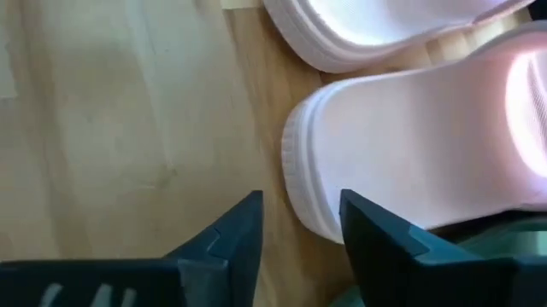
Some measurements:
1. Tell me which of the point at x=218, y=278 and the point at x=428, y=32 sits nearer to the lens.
point at x=218, y=278
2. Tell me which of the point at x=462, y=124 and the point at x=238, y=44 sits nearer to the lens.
point at x=238, y=44
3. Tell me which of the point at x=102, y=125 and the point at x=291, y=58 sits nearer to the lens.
point at x=102, y=125
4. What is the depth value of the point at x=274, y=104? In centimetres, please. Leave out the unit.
13.9
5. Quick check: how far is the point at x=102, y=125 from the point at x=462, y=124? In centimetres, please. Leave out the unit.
18.4
